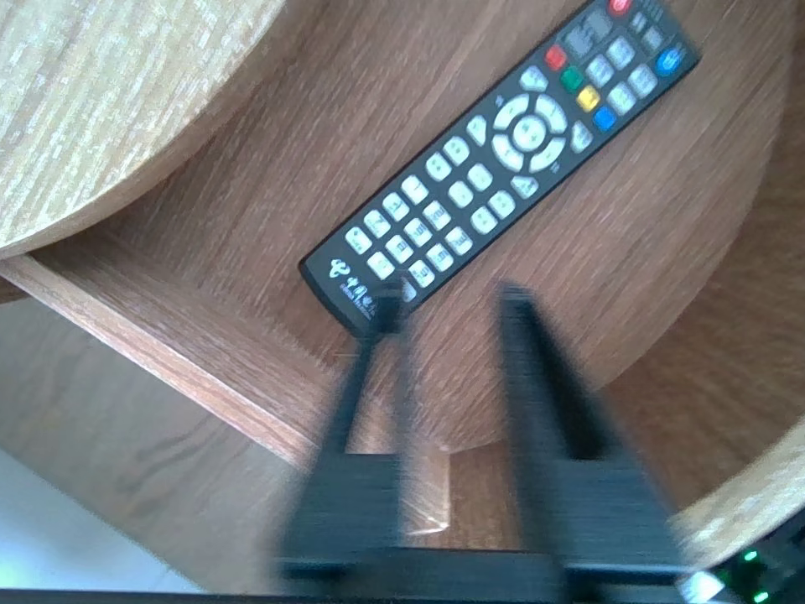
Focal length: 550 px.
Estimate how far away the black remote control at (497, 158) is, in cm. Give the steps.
Physical span ≈ 5.0 cm
Endpoints: (460, 116), (536, 203)
Span in the image = √((536 − 460)² + (203 − 116)²) = 116 px
Distance from the camera = focal length × physical span / span in the image = 550 × 5.0 / 116 = 23.7 cm
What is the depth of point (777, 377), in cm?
18.0
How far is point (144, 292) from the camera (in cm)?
23.7
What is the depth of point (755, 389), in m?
0.186
